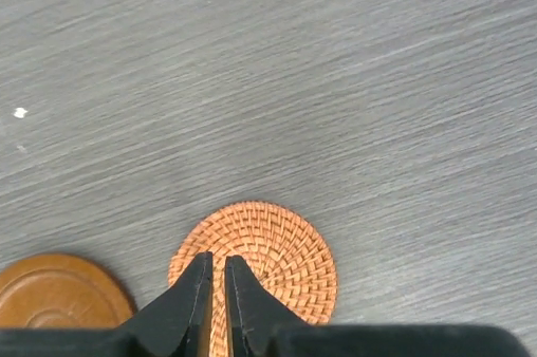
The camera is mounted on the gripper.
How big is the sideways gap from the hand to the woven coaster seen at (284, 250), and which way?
3.8 centimeters to the right
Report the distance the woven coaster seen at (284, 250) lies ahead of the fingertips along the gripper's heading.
5.8 centimeters
